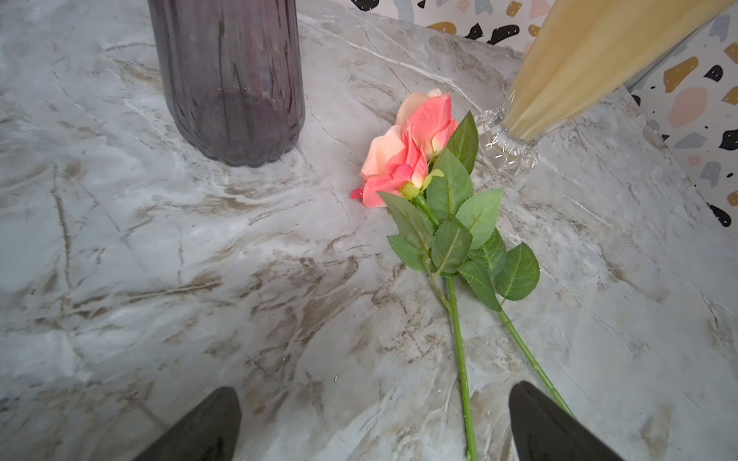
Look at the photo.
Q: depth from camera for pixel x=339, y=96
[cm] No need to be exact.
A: Its depth is about 31 cm.
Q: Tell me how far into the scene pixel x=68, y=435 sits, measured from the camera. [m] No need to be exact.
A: Looks like 0.14 m.
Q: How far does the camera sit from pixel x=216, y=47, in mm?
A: Estimated at 172 mm.
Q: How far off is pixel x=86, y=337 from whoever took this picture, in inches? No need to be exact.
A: 6 in, roughly.
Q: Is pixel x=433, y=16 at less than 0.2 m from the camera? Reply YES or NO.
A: NO
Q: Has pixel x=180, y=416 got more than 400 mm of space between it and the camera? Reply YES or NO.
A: NO
